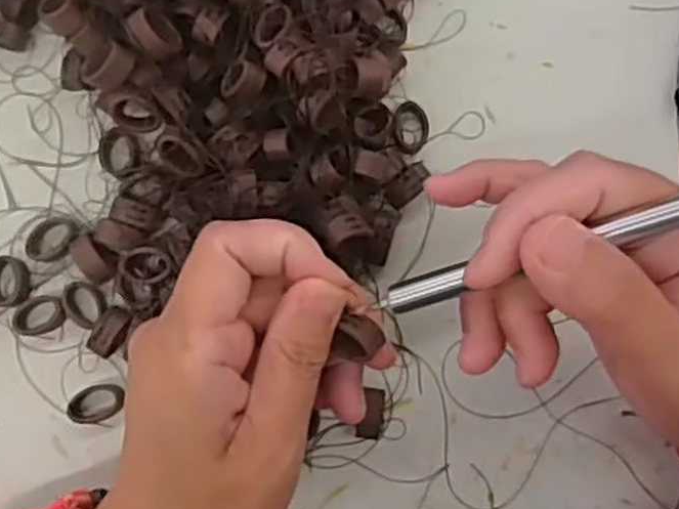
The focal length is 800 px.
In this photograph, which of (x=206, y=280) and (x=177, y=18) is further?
(x=177, y=18)

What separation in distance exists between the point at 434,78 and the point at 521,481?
0.17 m

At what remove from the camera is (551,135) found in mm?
345

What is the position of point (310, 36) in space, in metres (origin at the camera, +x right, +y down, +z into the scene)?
(-0.011, -0.081, 0.300)

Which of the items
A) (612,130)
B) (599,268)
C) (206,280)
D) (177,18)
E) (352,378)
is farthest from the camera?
(612,130)

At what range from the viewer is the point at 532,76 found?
34.7 centimetres

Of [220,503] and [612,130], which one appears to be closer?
[220,503]

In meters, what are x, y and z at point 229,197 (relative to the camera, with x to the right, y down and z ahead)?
(-0.041, -0.022, 0.305)

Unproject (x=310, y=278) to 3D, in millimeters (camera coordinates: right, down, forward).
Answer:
(-9, 7, 252)

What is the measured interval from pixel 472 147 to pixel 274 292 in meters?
0.13

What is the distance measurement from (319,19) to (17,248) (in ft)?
0.51

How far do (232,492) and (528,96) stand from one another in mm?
207

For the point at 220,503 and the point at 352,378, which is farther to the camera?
the point at 352,378

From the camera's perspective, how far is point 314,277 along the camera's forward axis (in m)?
0.25

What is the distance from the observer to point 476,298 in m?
0.25

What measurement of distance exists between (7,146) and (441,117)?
0.607 ft

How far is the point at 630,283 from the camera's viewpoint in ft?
0.68

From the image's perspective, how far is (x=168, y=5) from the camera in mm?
306

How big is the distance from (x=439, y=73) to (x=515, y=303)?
5.73 inches

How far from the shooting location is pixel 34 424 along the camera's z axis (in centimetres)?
33.6

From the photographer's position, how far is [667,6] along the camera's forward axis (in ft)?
1.12

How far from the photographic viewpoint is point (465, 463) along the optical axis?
1.093 feet

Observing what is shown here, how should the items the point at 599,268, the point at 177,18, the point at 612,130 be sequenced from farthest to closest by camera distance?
the point at 612,130
the point at 177,18
the point at 599,268
